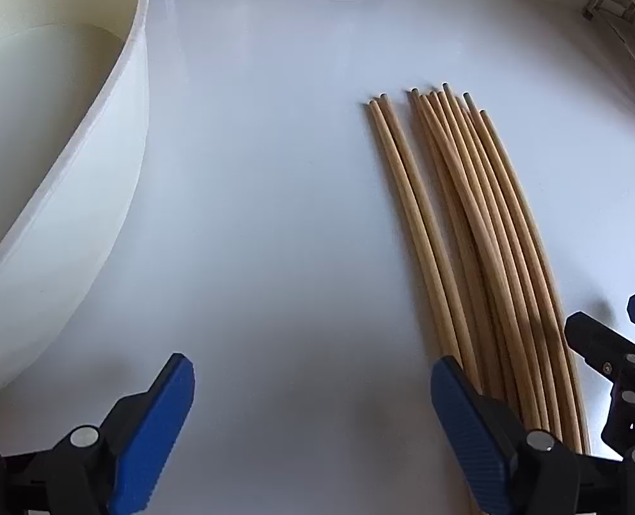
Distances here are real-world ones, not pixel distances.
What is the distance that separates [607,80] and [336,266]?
34.8cm

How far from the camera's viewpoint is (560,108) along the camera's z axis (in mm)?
244

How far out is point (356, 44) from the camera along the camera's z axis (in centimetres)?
23.9

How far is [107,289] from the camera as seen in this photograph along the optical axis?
0.158m

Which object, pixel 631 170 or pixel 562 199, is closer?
pixel 562 199

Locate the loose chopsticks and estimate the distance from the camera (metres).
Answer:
(474,246), 0.182 metres

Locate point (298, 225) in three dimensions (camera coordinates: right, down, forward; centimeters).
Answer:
(-0.9, -1.5, 18.0)

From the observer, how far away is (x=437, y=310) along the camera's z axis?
168 millimetres

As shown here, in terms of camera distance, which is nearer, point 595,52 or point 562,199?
point 562,199

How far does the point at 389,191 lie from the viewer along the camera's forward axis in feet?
0.633

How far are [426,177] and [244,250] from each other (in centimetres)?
10.2

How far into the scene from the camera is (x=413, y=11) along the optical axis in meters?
0.268

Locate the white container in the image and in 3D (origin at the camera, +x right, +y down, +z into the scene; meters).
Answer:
(103,150), at (-0.068, -0.034, 0.109)

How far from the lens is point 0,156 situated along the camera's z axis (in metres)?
0.152

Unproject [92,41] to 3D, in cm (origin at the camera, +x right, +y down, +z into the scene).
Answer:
(-14.0, -13.5, 18.8)

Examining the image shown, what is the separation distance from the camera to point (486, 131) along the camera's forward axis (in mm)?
213

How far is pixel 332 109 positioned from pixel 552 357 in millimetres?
178

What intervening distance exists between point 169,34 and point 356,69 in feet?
0.438

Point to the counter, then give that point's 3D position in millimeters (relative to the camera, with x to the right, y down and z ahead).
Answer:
(282, 150), at (-18, -55, 196)

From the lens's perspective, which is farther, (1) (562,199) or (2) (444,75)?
(2) (444,75)
